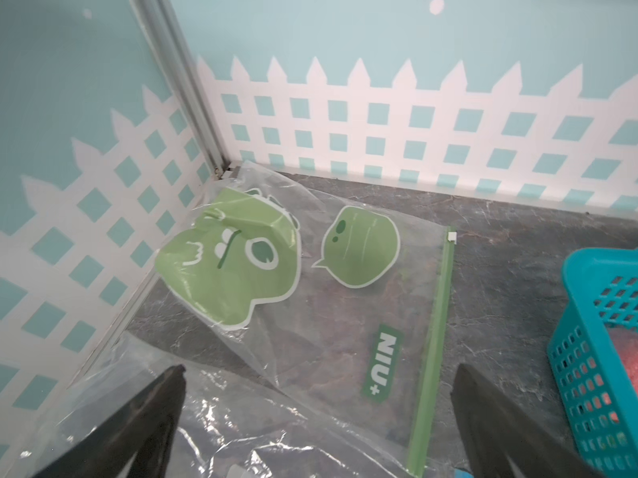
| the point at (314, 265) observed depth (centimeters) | 35 |
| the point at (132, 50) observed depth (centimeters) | 33 |
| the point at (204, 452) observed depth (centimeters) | 24 |
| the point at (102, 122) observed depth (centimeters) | 31 |
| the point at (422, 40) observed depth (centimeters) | 31 |
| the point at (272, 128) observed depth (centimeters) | 44 |
